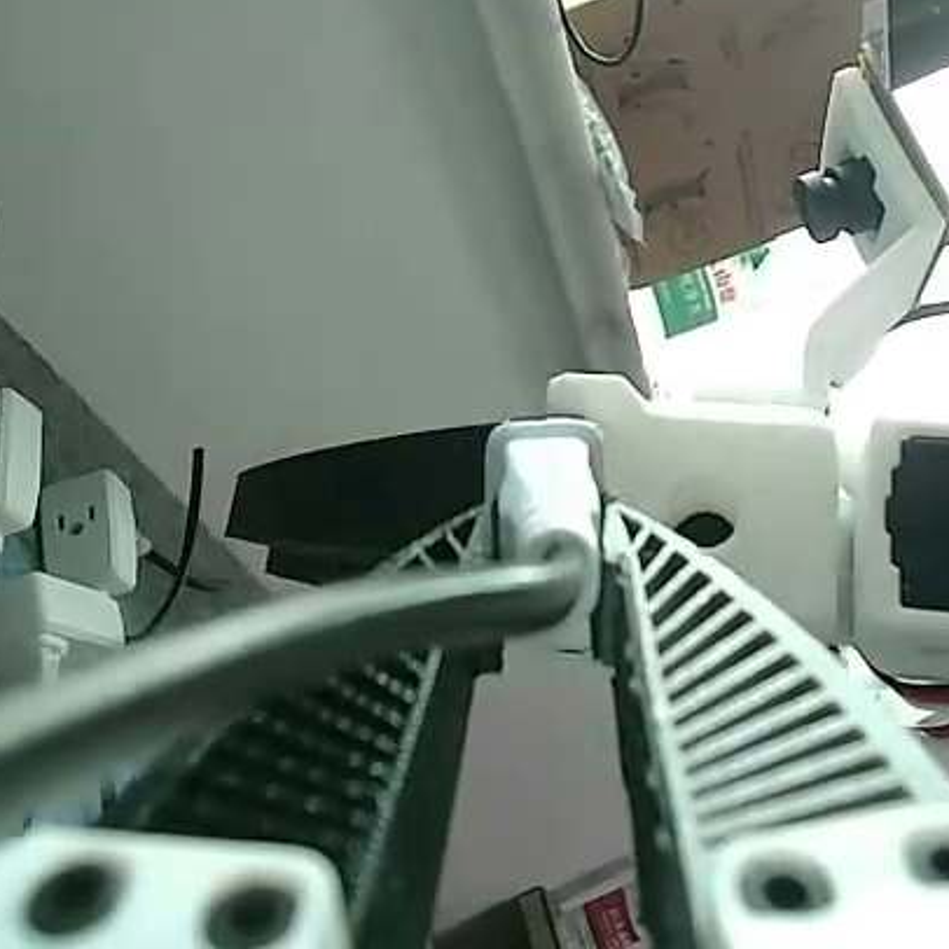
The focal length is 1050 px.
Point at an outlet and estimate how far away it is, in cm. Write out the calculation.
Position in the image: (87, 527)
Edges: (88, 473), (88, 585)
Apparent span = 585 − 473 = 112 px
Actual span ≈ 4.3 cm
Distance from the camera = focal length × actual span / apparent span = 1050 × 4.3 / 112 = 40.3 cm
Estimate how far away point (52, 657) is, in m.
0.328
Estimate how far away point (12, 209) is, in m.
0.435
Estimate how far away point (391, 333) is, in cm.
56.2
